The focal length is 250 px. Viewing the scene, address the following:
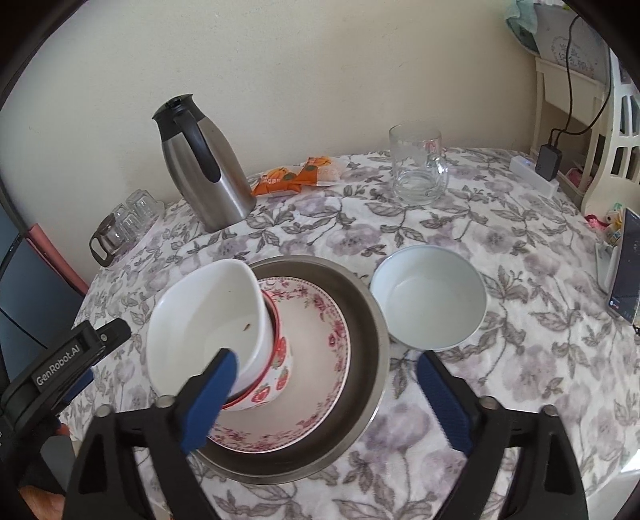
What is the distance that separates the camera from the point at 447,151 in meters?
0.446

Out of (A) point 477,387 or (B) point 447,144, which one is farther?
(B) point 447,144

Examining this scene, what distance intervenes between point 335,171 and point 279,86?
0.255 m

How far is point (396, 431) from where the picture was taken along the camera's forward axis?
18.9cm

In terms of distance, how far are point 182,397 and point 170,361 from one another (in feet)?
0.402

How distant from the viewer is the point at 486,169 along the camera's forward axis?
0.382m

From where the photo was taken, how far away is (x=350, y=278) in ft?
0.758

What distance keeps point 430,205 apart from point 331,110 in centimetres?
32.2

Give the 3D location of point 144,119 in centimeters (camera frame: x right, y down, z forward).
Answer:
(-48.5, -43.8, 41.6)

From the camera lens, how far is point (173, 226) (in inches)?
20.59

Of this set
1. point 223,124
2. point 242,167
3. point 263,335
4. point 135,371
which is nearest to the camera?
point 263,335

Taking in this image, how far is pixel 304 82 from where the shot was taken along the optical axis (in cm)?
39.9

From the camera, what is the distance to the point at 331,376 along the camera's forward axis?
19.7 cm

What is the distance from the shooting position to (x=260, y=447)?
15.4cm

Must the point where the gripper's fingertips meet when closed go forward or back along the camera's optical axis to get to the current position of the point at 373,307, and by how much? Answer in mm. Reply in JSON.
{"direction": "forward", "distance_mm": 75}

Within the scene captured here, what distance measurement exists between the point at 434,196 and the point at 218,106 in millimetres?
514

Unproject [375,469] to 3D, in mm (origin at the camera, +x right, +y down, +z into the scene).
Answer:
(45, 168, 171)

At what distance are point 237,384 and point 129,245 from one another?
62.7 centimetres

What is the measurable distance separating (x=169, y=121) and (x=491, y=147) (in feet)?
2.354

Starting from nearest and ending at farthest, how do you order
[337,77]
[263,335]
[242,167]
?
1. [263,335]
2. [337,77]
3. [242,167]

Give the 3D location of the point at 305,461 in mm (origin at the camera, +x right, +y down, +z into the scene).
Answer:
(-14, 127, 140)

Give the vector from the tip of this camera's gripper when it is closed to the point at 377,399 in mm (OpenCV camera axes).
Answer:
(36, 46, 27)

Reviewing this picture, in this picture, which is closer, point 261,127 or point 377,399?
point 377,399

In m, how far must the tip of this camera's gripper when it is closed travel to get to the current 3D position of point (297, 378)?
0.104

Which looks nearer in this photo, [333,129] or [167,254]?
[167,254]

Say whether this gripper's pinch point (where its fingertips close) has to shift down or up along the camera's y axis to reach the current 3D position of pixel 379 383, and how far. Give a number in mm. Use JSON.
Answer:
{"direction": "down", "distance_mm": 36}

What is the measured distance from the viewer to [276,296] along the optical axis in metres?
0.268
